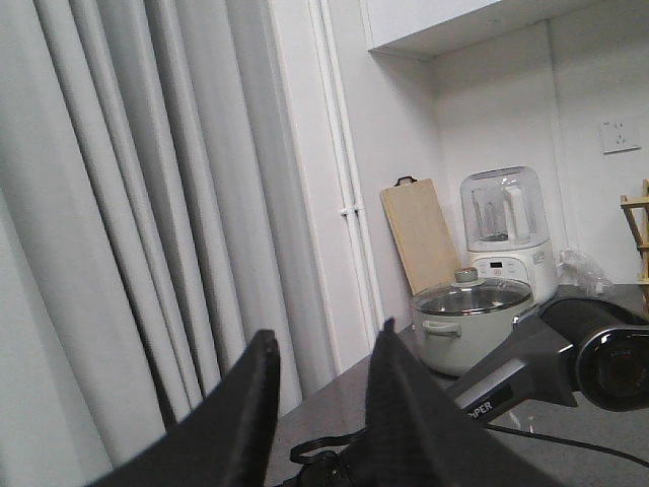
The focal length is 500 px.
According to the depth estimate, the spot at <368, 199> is 128 cm from the camera.
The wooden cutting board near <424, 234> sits 141 cm from the camera.
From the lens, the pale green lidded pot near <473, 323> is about 94 cm away.
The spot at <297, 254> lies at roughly 106 cm from the camera.
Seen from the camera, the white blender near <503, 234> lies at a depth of 139 cm.
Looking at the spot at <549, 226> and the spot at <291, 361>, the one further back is the spot at <549, 226>.
